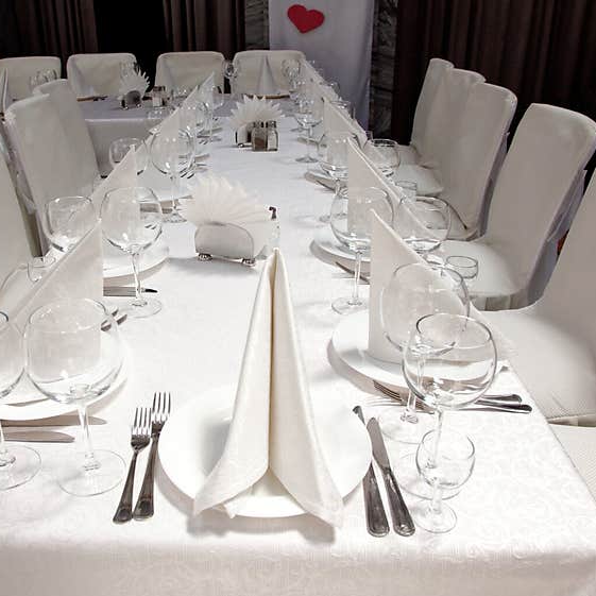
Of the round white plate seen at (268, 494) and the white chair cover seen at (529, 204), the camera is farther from the white chair cover.
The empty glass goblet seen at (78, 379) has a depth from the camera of 1.056 meters.
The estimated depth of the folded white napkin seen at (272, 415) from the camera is 1.013 meters.
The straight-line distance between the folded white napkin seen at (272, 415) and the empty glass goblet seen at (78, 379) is 0.222 meters.
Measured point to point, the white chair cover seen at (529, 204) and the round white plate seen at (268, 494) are 1.391 meters apart.
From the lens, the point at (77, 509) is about 0.988 meters away.
